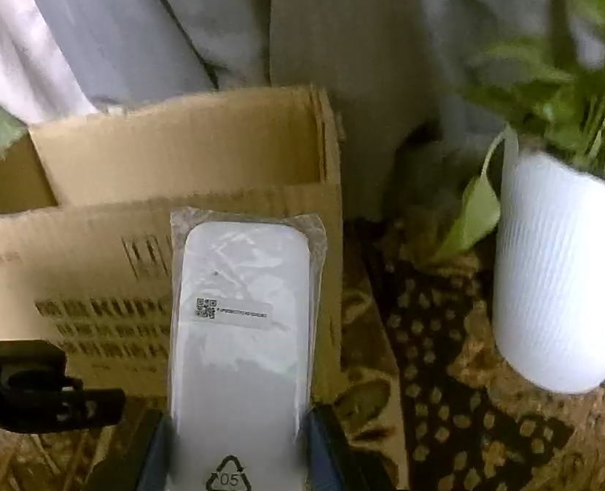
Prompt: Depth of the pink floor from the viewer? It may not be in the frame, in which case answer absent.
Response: absent

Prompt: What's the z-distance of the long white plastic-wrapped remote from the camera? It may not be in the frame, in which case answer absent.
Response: 105 mm

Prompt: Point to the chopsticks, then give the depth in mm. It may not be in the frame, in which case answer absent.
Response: absent

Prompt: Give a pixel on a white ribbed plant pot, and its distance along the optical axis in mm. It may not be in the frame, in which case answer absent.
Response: (586, 268), 195 mm

